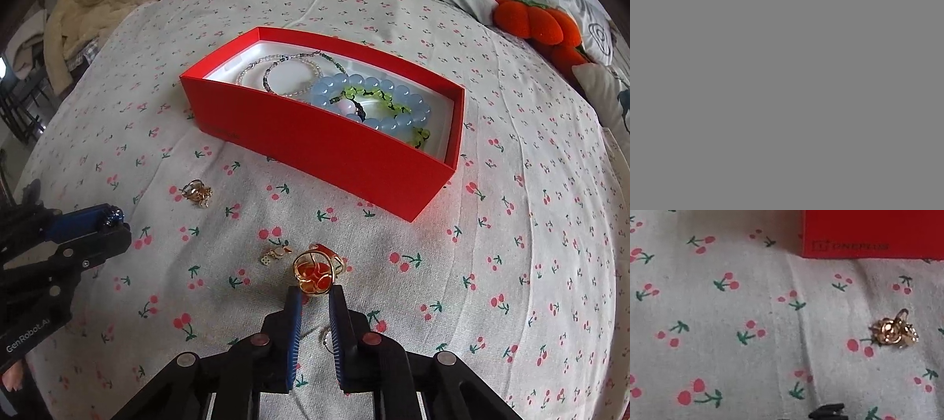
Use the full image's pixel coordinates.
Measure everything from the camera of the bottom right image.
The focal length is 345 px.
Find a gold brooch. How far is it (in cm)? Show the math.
Pixel: (893, 332)
Edge pixels: (872, 341), (912, 325)
Apparent span = sqrt((912 - 872)^2 + (341 - 325)^2) = 43 px
Real span ≈ 2.1 cm
Depth = focal length * real span / apparent span = 345 * 2.1 / 43 = 16.8 cm
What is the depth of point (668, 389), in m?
0.132
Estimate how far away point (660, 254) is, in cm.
16.1
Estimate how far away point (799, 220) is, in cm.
18.7
